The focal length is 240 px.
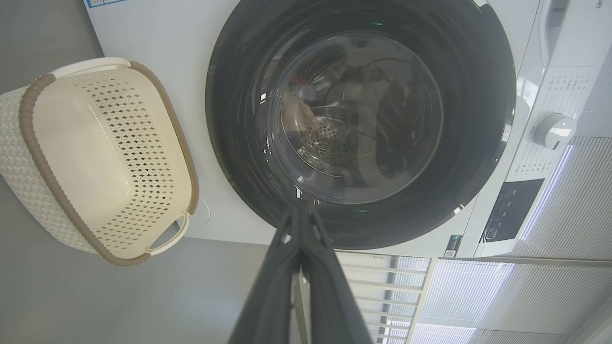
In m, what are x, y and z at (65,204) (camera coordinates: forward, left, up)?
(0.252, 0.262, -0.035)

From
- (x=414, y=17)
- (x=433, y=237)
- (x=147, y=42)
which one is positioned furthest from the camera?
(x=433, y=237)

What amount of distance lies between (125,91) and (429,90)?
0.487m

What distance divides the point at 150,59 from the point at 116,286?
1.379 ft

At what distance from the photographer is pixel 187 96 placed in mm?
410

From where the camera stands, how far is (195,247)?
68.9 cm

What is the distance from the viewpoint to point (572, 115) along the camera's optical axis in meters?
0.313

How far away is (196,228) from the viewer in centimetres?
58.6

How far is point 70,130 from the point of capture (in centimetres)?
37.4

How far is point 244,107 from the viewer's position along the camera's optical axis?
0.377 m

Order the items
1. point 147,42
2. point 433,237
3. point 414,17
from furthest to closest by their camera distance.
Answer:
point 433,237 > point 147,42 > point 414,17

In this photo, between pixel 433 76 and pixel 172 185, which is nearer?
pixel 433 76

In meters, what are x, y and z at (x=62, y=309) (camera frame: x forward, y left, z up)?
(0.351, 0.374, -0.212)

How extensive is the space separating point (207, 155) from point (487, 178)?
47.4 centimetres

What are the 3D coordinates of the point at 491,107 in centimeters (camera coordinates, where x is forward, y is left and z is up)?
(30.1, -23.6, 8.2)

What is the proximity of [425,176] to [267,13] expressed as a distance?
337 mm

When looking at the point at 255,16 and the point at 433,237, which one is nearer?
the point at 255,16

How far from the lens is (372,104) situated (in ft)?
1.275

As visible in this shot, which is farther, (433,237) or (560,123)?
(433,237)

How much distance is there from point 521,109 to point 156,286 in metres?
0.763

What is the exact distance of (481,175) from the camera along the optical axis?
343 millimetres

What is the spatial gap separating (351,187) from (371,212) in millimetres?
58

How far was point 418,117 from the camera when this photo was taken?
0.380 meters
